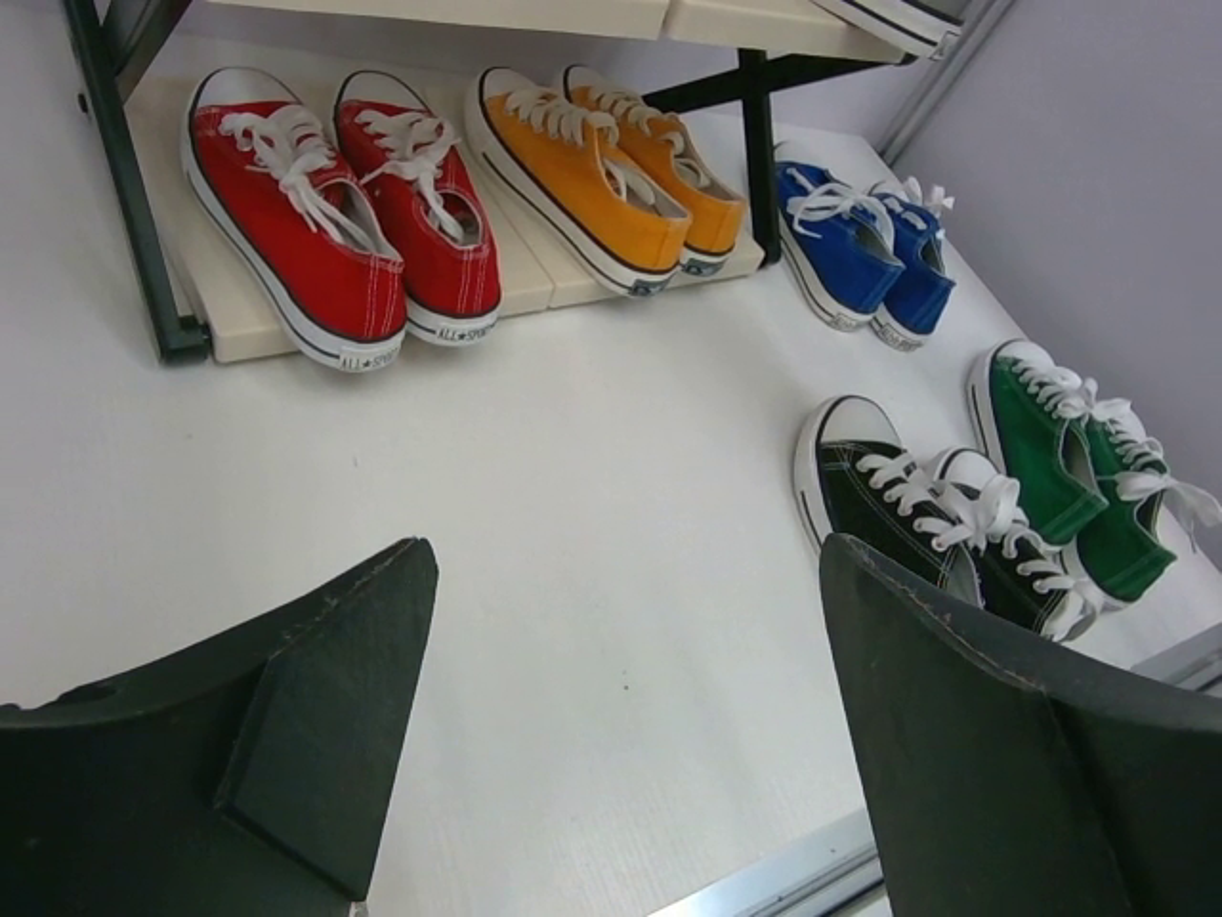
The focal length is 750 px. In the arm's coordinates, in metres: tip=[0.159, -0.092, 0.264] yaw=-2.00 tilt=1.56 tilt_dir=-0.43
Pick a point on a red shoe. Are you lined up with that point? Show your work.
Red shoe: at (277, 190)
Where the gripper would land if lowered vertically: (422, 835)
Gap right in the image ≈ -0.155 m
Gap up in the image ≈ 0.314 m
Image right, in the arm's axes = (cos(yaw), sin(yaw)) = (cos(-2.00), sin(-2.00)) = (-0.416, -0.909)
Image up, in the arm's axes = (-sin(yaw), cos(yaw)) = (0.909, -0.416)
Move = gap right · image right + gap up · image up = -0.155 · (-0.416, -0.909) + 0.314 · (0.909, -0.416) = (0.350, 0.010) m
Goal = tip + move = (0.159, -0.092) + (0.350, 0.010) = (0.509, -0.082) m
Length of the move = √(0.350² + 0.010²) = 0.350 m
Lined up (within 0.02 m)? 0.350 ≥ 0.02, so no
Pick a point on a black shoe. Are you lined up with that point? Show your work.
Black shoe: at (860, 486)
Where the gripper would land if lowered vertically: (422, 835)
Gap right in the image ≈ 0.250 m
Gap up in the image ≈ 0.234 m
Image right, in the arm's axes = (cos(yaw), sin(yaw)) = (cos(-2.00), sin(-2.00)) = (-0.416, -0.909)
Image up, in the arm's axes = (-sin(yaw), cos(yaw)) = (0.909, -0.416)
Move = gap right · image right + gap up · image up = 0.250 · (-0.416, -0.909) + 0.234 · (0.909, -0.416) = (0.109, -0.325) m
Goal = tip + move = (0.159, -0.092) + (0.109, -0.325) = (0.268, -0.417) m
Length of the move = √(0.109² + (-0.325)²) = 0.343 m
Lined up (within 0.02 m)? 0.343 ≥ 0.02, so no
